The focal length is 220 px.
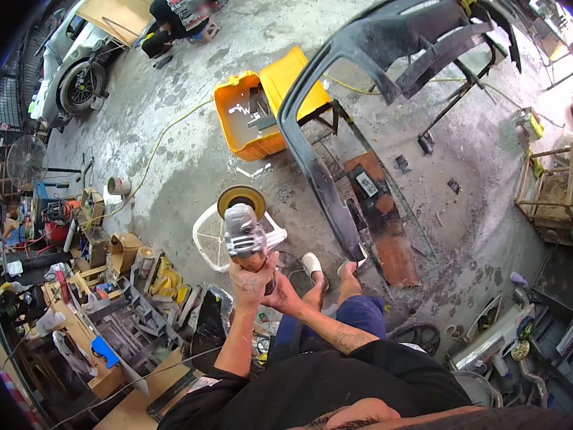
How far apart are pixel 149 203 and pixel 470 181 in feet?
8.650

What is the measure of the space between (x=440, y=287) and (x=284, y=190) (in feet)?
4.255

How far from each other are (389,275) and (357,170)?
0.419m

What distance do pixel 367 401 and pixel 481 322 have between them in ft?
6.279

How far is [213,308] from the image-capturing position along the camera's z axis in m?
1.026

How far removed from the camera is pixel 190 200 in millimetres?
1613

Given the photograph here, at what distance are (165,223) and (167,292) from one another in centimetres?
60.4

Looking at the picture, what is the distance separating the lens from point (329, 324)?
43.4 centimetres

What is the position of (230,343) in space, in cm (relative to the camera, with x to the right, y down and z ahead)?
(-12.3, 26.7, 39.6)

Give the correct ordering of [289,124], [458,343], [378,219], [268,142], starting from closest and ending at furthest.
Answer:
[289,124]
[378,219]
[268,142]
[458,343]

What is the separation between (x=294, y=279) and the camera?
145.5 centimetres

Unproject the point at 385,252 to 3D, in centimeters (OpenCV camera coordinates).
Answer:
(36.9, 13.8, 75.7)

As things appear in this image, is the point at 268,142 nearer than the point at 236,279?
No

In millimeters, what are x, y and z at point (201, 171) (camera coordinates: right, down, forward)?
(-657, -334, 1578)

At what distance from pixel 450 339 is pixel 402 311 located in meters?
0.538

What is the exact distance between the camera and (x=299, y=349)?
0.524 metres

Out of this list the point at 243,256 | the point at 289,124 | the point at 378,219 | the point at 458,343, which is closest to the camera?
the point at 243,256

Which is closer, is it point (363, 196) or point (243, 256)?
point (243, 256)

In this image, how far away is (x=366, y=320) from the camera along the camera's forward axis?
0.601 m

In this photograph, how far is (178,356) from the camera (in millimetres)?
1396

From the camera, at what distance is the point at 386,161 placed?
4.201ft

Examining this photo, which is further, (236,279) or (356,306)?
(356,306)

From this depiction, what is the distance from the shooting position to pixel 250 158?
1039mm
